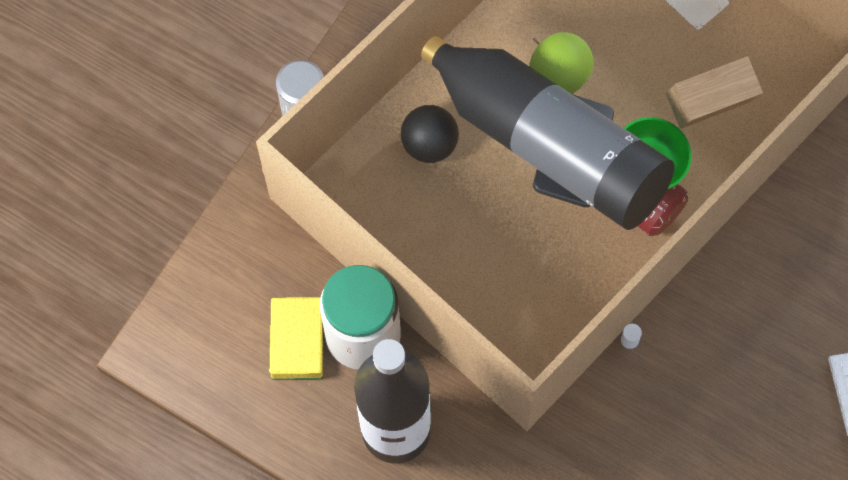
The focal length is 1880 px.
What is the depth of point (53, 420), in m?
2.80
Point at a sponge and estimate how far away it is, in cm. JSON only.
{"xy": [296, 339], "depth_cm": 207.7}
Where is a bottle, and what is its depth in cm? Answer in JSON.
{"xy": [393, 403], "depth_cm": 186.2}
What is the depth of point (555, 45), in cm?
207.7
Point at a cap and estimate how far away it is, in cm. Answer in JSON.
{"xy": [631, 336], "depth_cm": 207.5}
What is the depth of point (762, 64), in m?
2.21
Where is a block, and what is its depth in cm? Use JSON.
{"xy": [714, 92], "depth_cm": 203.2}
